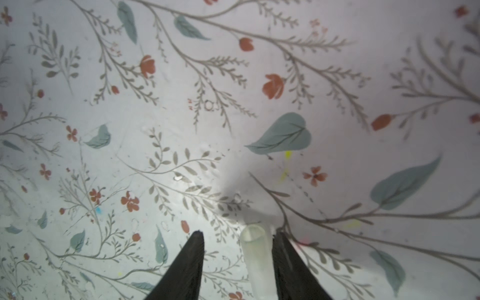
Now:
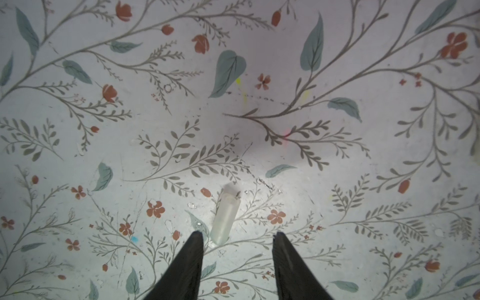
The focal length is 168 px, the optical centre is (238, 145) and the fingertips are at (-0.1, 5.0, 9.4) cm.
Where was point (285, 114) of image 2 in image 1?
[316, 224]
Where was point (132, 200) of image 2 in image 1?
[114, 178]
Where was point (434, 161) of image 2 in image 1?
out of view
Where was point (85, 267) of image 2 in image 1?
[46, 197]
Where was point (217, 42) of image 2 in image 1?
[292, 98]
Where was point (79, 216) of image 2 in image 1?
[62, 154]
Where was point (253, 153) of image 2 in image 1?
[254, 231]
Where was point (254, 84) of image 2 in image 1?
[302, 170]
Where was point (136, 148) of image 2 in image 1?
[143, 137]
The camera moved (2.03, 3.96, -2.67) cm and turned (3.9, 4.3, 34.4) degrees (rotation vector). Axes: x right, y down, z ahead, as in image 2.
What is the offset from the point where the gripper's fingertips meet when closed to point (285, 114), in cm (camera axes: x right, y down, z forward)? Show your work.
Match in image 1: (316, 224)
Lens distortion: small
With the camera's turn undone = (316, 224) rotated by (-3.9, -4.3, -34.4) degrees = (337, 180)
Parallax in y = 180 - 114 = 66 px
Pixels from centre = 180 - 145 = 35 px
Depth = (focal length * move down - pixels from centre * move ahead) / parallax = (168 * 3.96 - 35 * (-2.67)) / 66 = (665.28 - (-93.45)) / 66 = 758.73 / 66 = 11.5 cm
Right of the camera = (x - centre x) * depth / focal length = (285 - 238) * 11.5 / 168 = 3.2 cm
Down from the camera = (y - centre y) * depth / focal length = (114 - 145) * 11.5 / 168 = -2.1 cm
Offset = (right, down, depth) - fingertips = (3.2, -2.1, 11.5) - (-0.1, 5.0, 9.4) = (3.3, -7.1, 2.1) cm
Between the fingers? no
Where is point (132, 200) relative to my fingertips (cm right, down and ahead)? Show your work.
Match in image 1: (114, 178)
Lens distortion: small
With the camera's turn undone = (114, 178) rotated by (-3.9, -4.3, -34.4) degrees = (138, 266)
Parallax in y = 266 - 200 = 66 px
Pixels from centre = 266 - 145 = 121 px
Depth = (focal length * move down - pixels from centre * move ahead) / parallax = (168 * 3.96 - 121 * (-2.67)) / 66 = (665.28 - (-323.07)) / 66 = 988.35 / 66 = 15.0 cm
Right of the camera: about -9.5 cm
Down from the camera: about 4.6 cm
Offset = (right, down, depth) - fingertips = (-9.5, 4.6, 15.0) - (-0.1, 5.0, 9.4) = (-9.4, -0.4, 5.6) cm
Between the fingers? no
